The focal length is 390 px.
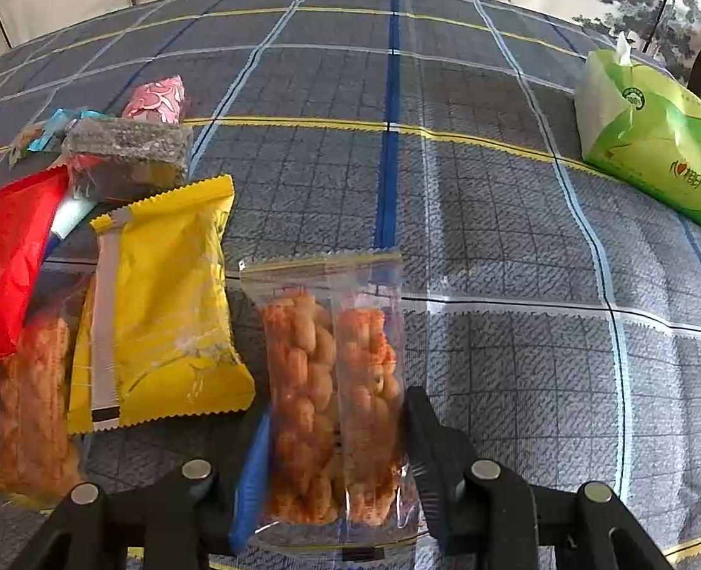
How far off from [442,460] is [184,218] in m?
0.13

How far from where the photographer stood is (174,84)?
0.638 feet

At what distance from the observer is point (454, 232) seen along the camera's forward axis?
163 mm

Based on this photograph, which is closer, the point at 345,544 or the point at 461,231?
the point at 345,544

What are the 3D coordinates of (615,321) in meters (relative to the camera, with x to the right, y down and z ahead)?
(0.115, 0.015, 0.138)

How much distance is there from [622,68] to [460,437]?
238mm

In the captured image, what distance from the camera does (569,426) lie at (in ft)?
0.38

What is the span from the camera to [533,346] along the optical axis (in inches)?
5.24

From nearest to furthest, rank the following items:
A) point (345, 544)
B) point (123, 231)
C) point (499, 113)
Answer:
point (345, 544) → point (123, 231) → point (499, 113)

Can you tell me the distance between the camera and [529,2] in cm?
73.0

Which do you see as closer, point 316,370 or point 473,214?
point 316,370

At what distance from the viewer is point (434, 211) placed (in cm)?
16.9

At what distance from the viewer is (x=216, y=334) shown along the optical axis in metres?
0.12

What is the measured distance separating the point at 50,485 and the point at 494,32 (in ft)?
1.52

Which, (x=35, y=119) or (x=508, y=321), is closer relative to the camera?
(x=508, y=321)

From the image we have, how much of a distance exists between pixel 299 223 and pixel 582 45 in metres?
0.43

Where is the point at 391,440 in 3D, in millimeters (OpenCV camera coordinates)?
(12, 44, 102)

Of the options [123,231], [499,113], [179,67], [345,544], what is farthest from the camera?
[179,67]

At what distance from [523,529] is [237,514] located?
0.06 metres

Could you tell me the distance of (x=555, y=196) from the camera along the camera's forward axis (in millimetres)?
181

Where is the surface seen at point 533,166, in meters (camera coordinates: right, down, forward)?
(0.104, -0.068, 0.193)

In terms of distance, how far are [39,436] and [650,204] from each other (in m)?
0.33

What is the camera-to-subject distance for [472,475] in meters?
0.07
